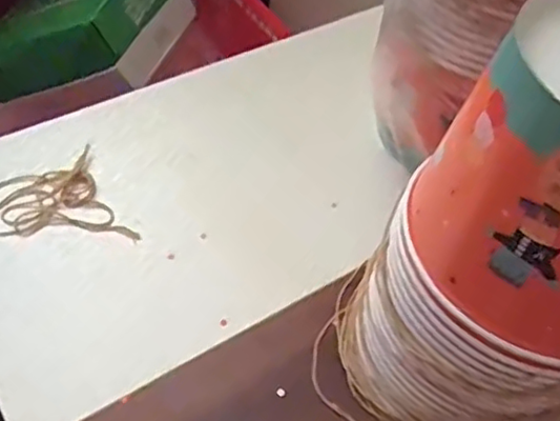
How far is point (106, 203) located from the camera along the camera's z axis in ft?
1.86

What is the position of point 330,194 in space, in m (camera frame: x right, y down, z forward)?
(0.045, -0.015, 0.598)

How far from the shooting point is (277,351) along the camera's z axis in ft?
1.62

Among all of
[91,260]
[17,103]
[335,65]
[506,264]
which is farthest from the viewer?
[17,103]

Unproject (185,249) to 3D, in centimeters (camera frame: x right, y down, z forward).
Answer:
(-7.7, 3.2, 54.2)

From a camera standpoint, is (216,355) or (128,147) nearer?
(216,355)

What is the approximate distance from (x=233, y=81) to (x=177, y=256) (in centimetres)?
21.1

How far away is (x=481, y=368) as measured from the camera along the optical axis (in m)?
0.37

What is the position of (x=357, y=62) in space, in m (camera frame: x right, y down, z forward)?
(0.081, -0.154, 0.694)

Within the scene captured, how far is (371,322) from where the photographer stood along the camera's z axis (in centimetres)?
45.3

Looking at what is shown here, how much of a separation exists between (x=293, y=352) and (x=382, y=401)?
7.7 centimetres

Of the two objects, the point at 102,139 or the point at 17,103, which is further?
the point at 17,103

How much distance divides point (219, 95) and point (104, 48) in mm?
256

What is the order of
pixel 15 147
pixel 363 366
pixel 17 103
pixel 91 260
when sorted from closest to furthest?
pixel 363 366, pixel 91 260, pixel 15 147, pixel 17 103

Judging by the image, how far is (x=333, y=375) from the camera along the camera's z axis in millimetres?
487

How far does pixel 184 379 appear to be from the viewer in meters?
0.47

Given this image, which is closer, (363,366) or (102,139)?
(363,366)

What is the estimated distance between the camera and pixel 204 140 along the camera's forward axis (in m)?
0.61

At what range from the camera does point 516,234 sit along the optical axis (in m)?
0.32

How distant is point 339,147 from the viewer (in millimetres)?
628

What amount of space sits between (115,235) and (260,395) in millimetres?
181

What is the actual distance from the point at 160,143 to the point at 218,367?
0.740 ft

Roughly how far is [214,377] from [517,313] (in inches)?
8.85
